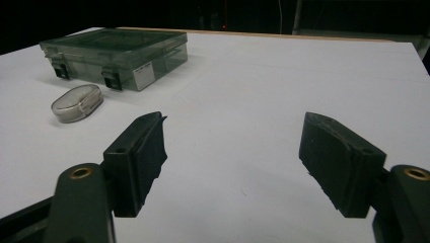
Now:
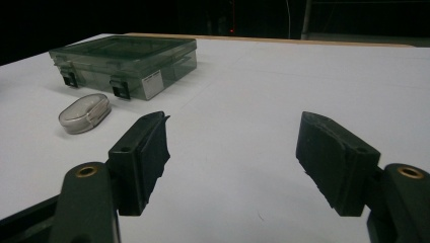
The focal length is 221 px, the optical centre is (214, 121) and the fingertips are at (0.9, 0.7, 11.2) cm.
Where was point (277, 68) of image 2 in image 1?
[265, 61]
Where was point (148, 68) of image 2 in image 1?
[140, 59]
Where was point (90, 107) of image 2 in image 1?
[83, 97]
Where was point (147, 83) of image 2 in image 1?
[138, 74]
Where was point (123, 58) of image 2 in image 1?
[114, 49]
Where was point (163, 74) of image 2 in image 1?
[154, 66]
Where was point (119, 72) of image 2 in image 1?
[110, 63]
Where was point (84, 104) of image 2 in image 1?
[76, 94]
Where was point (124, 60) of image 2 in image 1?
[115, 51]
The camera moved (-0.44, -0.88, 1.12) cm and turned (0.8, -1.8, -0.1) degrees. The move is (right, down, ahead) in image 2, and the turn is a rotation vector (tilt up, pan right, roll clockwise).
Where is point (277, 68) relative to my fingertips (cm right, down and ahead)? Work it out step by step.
In image 1: (265, 61)
Lens distortion: small
With the camera's turn undone = (265, 61) rotated by (-0.8, 1.8, 0.1) degrees = (272, 64)
Shift in x = 272 − 277 = -5 px, too small to triangulate
Estimated depth ≈ 34.3 cm
Right of the camera = (x − centre x) × depth ÷ focal length = (277 − 214) × 34.3 ÷ 221 = 9.8 cm
Down from the camera = (y − centre y) × depth ÷ focal length = (68 − 121) × 34.3 ÷ 221 = -8.2 cm
From the fingertips = (right, down, depth) − fingertips = (9.8, -8.2, 34.3) − (0.9, 0.7, 11.2) = (8.9, -8.9, 23.1) cm
Would the fingertips close on that exact spot? no
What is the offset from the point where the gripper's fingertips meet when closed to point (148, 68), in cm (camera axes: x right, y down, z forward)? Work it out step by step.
In image 1: (140, 59)
Lens distortion: small
With the camera's turn undone = (140, 59) rotated by (-0.8, 1.8, 0.1) degrees = (148, 63)
Shift in y = 63 − 68 = -5 px, too small to triangulate
Estimated depth ≈ 27.6 cm
Right of the camera = (x − centre x) × depth ÷ focal length = (148 − 214) × 27.6 ÷ 221 = -8.2 cm
Down from the camera = (y − centre y) × depth ÷ focal length = (68 − 121) × 27.6 ÷ 221 = -6.6 cm
From the fingertips = (right, down, depth) − fingertips = (-8.2, -6.6, 27.6) − (0.9, 0.7, 11.2) = (-9.1, -7.3, 16.4) cm
Would the fingertips close on that exact spot? no
